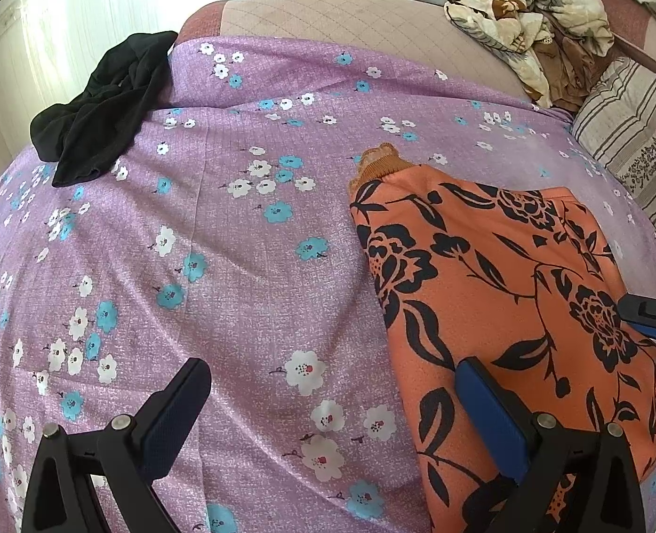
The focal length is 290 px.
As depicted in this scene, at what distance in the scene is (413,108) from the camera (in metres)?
0.365

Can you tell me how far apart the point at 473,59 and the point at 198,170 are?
19.64 inches

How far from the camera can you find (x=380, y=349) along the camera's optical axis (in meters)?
0.158

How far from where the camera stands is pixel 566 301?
0.433 feet

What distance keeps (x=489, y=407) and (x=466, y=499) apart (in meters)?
0.042

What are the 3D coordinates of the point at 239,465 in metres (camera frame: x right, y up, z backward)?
(-0.045, -0.099, -0.115)

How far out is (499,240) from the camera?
0.170 m

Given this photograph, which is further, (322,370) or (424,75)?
(424,75)

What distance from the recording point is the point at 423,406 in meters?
0.104

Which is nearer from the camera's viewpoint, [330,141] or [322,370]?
[322,370]

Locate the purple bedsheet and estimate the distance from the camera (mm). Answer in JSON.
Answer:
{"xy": [247, 245], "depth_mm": 206}

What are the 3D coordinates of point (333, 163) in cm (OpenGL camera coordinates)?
(0.5, 10.3, -27.6)

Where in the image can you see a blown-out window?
(63, 14)

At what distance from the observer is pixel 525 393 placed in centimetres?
9.5

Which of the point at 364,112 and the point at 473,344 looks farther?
the point at 364,112

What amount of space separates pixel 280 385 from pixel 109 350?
0.122 metres

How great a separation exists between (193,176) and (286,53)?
0.821ft

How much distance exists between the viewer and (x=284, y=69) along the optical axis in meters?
0.367

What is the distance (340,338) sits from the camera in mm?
163
